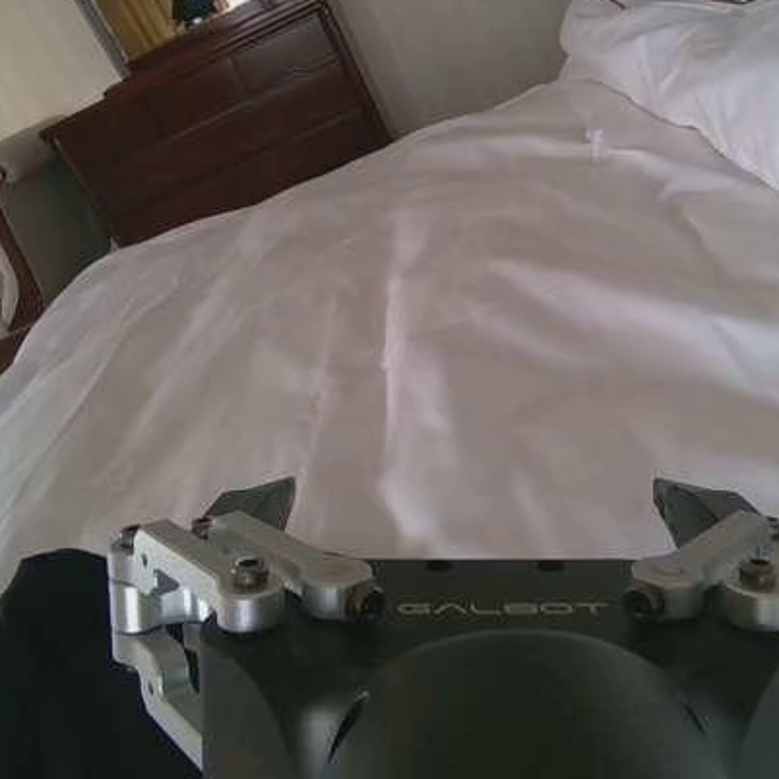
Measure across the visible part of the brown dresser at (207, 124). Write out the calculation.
Real size ≈ 111.5 cm
Edges: (82, 182), (353, 58)
Size in pixels = √((353 - 82)² + (182 - 58)²) = 298 px
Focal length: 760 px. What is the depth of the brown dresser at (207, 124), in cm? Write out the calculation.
Depth = focal length × real size / size in pixels = 760 × 111.5 / 298 = 284.4 cm
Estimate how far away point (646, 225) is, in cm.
68.2
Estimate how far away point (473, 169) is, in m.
1.056
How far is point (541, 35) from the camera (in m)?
3.162
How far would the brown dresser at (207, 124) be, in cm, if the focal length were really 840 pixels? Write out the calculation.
Depth = focal length × real size / size in pixels = 840 × 111.5 / 298 = 314.3 cm
